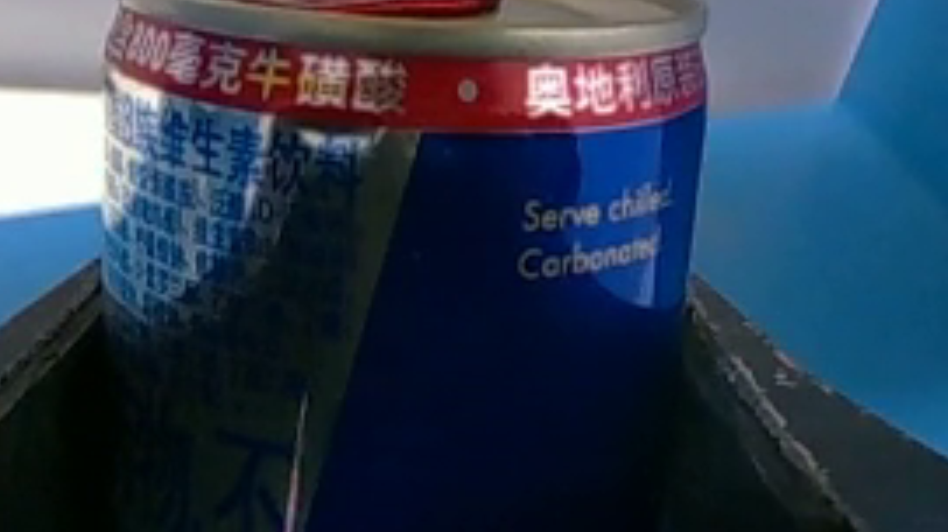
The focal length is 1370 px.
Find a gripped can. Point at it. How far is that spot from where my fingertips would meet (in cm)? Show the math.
Where the fingertips would meet: pixel (398, 291), depth ≈ 14.9 cm
Gripped can: pixel (400, 204), depth ≈ 9.9 cm
Ahead = object depth − fingertip depth = 9.9 − 14.9 = -5.0 cm
Right of the fingertips ≈ 0.2 cm
Down from the fingertips ≈ -1.2 cm
Straight-line distance = √(ahead² + right² + down²) = √((-5.0)² + 0.2² + (-1.2)²) = 5.1 cm
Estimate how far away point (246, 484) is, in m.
0.106
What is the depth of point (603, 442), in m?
0.111
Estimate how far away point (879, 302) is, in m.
0.302
